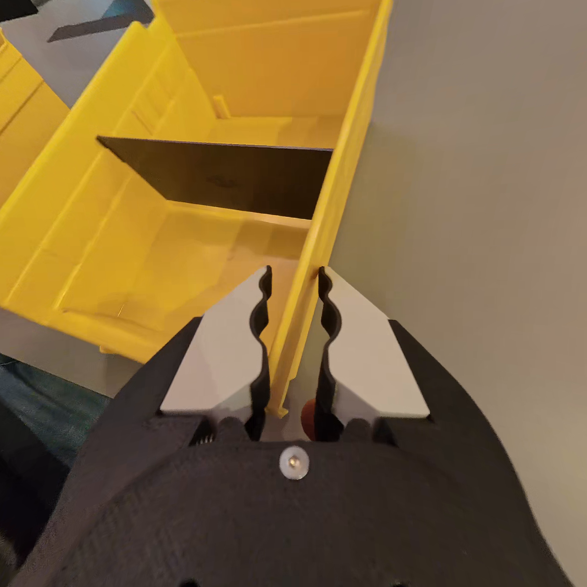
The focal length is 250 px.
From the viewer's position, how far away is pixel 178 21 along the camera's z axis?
0.220m

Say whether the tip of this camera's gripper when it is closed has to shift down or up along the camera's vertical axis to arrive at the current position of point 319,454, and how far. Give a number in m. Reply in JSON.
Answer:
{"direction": "down", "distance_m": 0.048}

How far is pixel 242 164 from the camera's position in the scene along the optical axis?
174mm

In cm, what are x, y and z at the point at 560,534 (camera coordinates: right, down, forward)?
(14.1, 12.7, 13.0)

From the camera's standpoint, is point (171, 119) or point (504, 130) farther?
point (171, 119)

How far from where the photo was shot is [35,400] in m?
0.268

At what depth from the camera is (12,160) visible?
331 mm

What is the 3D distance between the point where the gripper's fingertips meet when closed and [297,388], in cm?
9.1

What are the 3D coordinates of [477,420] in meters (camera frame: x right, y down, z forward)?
(0.046, 0.032, 0.061)

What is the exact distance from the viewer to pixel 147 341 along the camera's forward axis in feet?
0.541

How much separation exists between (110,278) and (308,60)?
0.265m

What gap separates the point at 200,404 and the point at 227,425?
0.010 meters

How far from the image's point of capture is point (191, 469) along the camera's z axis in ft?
0.159

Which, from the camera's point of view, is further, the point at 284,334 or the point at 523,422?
the point at 523,422

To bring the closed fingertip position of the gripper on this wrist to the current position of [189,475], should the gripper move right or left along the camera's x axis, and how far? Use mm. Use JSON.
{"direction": "left", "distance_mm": 21}

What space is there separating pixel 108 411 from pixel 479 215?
25.1 centimetres

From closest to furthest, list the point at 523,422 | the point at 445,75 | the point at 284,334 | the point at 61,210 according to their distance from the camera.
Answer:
the point at 284,334 < the point at 523,422 < the point at 61,210 < the point at 445,75

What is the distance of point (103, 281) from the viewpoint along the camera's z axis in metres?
0.220

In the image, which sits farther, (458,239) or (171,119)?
(171,119)

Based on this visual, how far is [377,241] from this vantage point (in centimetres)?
20.7

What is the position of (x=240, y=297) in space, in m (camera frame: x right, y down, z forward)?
(-0.023, 0.002, 0.105)

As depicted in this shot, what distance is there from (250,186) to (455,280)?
6.76 inches

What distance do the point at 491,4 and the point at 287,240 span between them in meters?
0.345

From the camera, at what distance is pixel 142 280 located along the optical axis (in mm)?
243

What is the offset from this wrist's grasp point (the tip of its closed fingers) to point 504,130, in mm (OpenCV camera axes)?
(182, -126, 60)

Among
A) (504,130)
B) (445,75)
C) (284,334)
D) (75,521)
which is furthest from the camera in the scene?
(445,75)

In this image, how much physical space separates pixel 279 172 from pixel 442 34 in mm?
278
